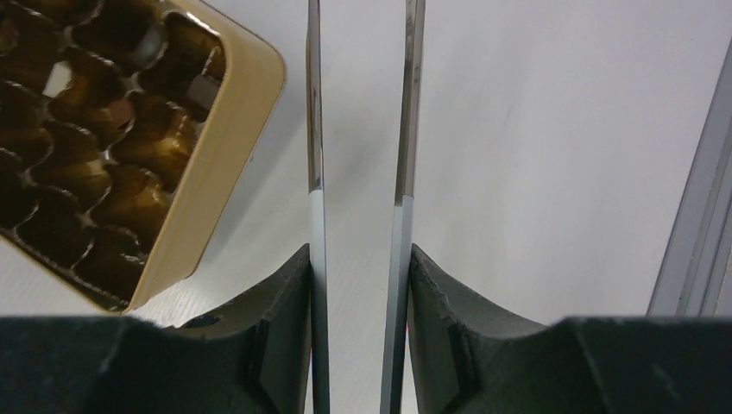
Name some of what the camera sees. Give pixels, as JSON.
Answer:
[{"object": "tin", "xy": [224, 147]}]

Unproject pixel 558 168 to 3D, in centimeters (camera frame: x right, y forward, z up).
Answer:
(17.5, 33.4, 3.6)

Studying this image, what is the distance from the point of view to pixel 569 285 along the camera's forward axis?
313mm

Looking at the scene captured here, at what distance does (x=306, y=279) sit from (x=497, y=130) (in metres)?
0.282

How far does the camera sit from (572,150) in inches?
13.32

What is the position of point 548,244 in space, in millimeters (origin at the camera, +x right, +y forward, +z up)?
(159, 320, -31)

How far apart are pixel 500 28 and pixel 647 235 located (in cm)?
23.4

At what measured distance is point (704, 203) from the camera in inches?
13.39

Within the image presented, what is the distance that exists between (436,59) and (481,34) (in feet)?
0.174

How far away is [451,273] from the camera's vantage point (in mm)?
313

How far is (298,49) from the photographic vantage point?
13.95 inches

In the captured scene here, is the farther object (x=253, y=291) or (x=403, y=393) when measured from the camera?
(x=403, y=393)

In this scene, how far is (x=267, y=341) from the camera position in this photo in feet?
0.222

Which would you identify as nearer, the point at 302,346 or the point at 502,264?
the point at 302,346

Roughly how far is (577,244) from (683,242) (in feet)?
0.326

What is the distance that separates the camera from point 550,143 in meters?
0.339

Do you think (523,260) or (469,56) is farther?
(469,56)

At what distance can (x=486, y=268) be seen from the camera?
31.5 centimetres
